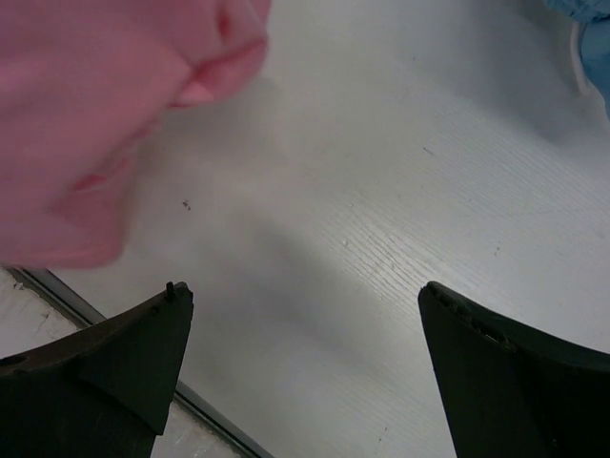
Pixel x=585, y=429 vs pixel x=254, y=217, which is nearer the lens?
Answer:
Pixel x=585, y=429 is nearer the lens.
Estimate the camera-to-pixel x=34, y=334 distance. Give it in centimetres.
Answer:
About 30.9 centimeters.
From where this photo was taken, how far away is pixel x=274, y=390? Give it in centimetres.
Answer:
Roughly 29.8 centimeters.
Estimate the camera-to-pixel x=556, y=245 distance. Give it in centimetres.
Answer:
That's 29.6 centimeters.
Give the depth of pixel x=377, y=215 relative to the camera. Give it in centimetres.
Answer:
It's 30.6 centimeters away.
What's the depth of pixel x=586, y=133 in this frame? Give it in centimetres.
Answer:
I'd estimate 30.3 centimeters.
